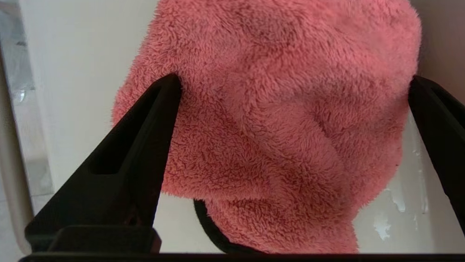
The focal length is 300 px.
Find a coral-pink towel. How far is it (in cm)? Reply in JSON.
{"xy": [284, 29], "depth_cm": 9.4}
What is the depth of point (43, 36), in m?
0.18
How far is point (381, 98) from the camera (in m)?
0.11
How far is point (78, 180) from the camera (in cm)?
7.2
